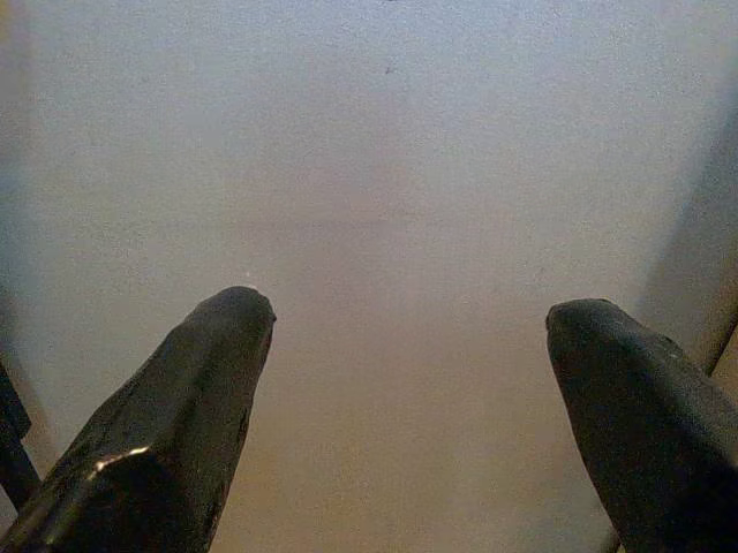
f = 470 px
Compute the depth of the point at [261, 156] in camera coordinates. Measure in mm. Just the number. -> 368
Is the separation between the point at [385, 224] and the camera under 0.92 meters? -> Yes.
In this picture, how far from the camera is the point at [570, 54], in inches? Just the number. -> 13.7
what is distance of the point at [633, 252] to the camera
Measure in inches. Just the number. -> 17.5
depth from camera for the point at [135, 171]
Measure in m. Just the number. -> 0.365
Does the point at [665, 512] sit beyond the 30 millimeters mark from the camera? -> Yes.
